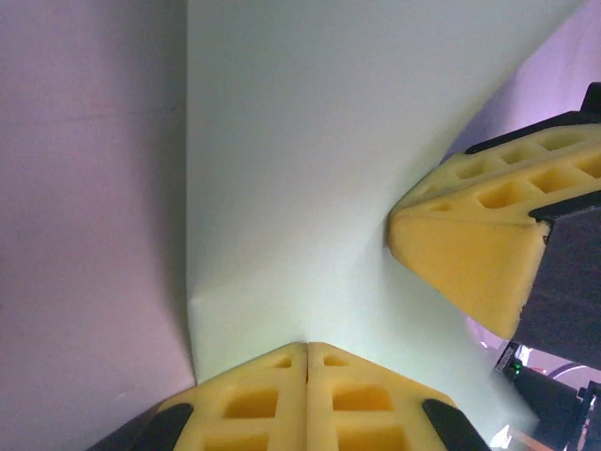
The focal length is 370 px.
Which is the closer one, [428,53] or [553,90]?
[428,53]

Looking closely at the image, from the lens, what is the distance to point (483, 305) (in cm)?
9.3

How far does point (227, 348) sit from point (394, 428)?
34mm

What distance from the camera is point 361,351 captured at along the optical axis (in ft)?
0.39

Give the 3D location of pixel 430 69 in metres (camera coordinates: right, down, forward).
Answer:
(0.035, -0.042, 0.100)

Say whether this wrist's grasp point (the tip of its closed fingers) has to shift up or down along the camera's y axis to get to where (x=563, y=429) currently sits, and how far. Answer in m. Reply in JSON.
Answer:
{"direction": "down", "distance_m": 0.153}

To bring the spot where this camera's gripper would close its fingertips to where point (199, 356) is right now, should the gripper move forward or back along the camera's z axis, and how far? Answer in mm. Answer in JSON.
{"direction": "back", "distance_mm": 25}

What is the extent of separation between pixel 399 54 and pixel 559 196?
49 mm

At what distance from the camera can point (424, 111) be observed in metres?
0.10

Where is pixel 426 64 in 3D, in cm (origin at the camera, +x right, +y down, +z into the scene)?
(3.3, -4.3, 9.8)

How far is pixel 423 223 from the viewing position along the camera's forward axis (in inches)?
3.84

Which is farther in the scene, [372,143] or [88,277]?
[372,143]

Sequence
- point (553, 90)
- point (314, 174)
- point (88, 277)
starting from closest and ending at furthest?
point (88, 277) < point (314, 174) < point (553, 90)

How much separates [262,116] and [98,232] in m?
0.03

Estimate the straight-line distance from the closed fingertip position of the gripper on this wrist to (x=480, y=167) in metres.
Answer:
0.08

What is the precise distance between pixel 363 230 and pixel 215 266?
0.154 feet

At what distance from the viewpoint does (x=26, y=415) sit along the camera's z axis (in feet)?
0.16

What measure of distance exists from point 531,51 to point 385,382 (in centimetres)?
16.6

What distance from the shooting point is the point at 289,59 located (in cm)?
6.3

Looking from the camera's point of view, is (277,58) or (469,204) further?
(469,204)

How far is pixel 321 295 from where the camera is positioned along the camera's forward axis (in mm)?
92

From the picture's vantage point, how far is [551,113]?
9.32 inches

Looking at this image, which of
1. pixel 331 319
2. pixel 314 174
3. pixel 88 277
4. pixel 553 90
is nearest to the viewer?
pixel 88 277

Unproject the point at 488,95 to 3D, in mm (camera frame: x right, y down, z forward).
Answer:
(72, -50, 141)

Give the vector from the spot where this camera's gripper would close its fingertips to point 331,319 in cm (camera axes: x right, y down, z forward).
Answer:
(0.7, -0.9, 0.6)

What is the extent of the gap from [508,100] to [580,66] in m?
0.16

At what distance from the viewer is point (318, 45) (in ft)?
0.22
